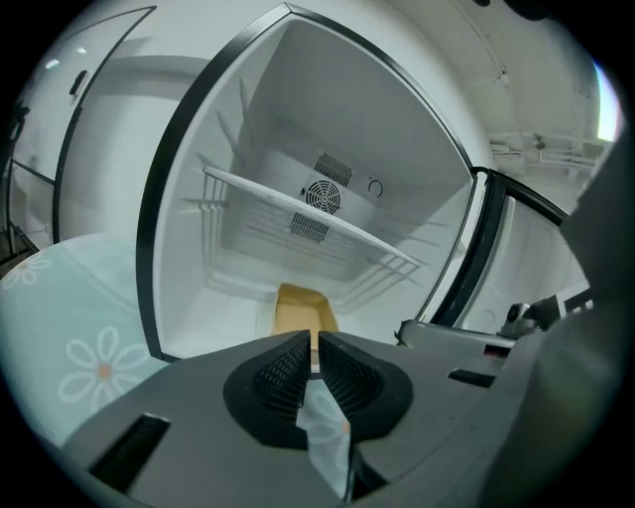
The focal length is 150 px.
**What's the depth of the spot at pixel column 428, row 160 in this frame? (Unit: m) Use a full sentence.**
The spot at pixel column 428, row 160 sits 0.209 meters from the camera.

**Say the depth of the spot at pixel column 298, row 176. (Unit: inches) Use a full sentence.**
The spot at pixel column 298, row 176 lies at roughly 11.6 inches from the camera.

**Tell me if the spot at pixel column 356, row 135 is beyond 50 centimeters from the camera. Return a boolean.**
False

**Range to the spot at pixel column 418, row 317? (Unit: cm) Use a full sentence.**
From the lens, the spot at pixel column 418, row 317 is about 23.3 centimeters away.

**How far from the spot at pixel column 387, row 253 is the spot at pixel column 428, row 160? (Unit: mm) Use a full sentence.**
Between the spot at pixel column 428, row 160 and the spot at pixel column 387, row 253, the distance is 214 millimeters.

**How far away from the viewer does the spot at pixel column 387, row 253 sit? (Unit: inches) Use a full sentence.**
Along the camera's viewing axis, the spot at pixel column 387, row 253 is 13.2 inches out.

